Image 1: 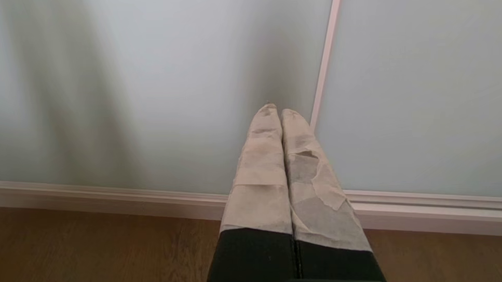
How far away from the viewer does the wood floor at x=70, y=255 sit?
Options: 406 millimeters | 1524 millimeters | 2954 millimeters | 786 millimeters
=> 786 millimeters
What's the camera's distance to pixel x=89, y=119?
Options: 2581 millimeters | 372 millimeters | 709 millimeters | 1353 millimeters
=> 709 millimeters
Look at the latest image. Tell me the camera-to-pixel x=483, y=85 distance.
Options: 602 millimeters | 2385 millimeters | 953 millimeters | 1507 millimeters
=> 602 millimeters
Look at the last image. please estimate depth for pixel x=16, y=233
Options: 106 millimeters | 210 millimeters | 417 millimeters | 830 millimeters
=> 830 millimeters
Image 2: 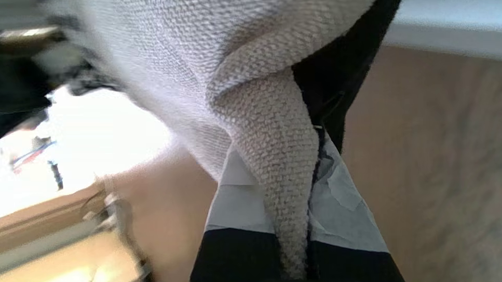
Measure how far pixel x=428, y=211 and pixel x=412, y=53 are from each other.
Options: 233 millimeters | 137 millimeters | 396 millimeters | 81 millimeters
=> 137 millimeters
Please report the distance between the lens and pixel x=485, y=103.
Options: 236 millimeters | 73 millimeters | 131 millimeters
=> 236 millimeters
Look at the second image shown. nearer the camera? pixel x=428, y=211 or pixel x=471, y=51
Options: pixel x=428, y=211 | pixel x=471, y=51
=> pixel x=471, y=51
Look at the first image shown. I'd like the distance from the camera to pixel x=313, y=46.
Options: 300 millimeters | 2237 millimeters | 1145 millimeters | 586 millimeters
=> 586 millimeters
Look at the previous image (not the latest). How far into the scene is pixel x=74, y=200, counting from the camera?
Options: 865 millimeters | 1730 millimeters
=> 865 millimeters
